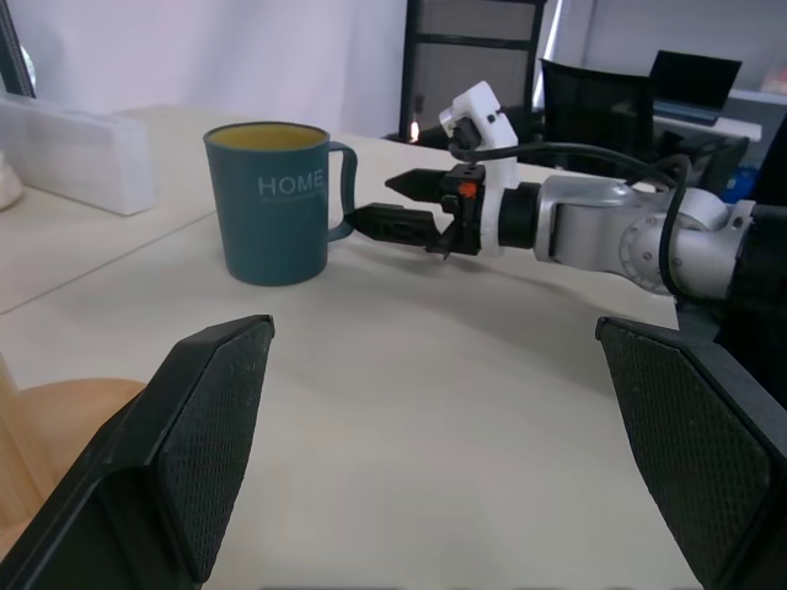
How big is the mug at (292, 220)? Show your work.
Real span ≈ 11.8 cm
Edges: (275, 121), (304, 281)
Apparent span = √((304 - 275)² + (281 - 121)²) = 163 px
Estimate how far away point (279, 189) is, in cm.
30.8
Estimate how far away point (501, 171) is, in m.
0.325
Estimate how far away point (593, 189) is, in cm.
31.2
